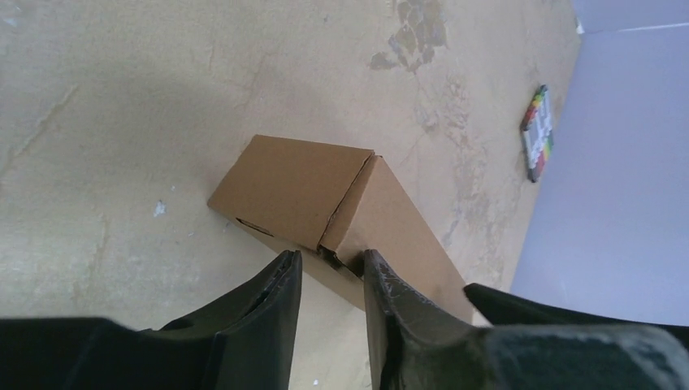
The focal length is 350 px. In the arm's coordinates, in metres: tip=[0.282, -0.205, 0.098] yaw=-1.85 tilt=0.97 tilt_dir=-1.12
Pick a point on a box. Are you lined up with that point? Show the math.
Box: at (314, 197)
Going straight down, the gripper lands at: (331, 257)
Offset right in the picture ≈ 0.003 m
Offset up in the picture ≈ 0.024 m
Picture right, in the arm's axes = (cos(yaw), sin(yaw)) = (cos(-1.85), sin(-1.85)) = (-0.276, -0.961)
Picture up, in the arm's axes = (-sin(yaw), cos(yaw)) = (0.961, -0.276)
Move = offset right × picture right + offset up × picture up = 0.003 × (-0.276, -0.961) + 0.024 × (0.961, -0.276) = (0.022, -0.010) m
New position = tip + move = (0.282, -0.205) + (0.022, -0.010) = (0.304, -0.215) m
Distance to move = √(0.022² + (-0.010)²) = 0.024 m
Lined up (within 0.02 m)? 0.024 ≥ 0.02, so no
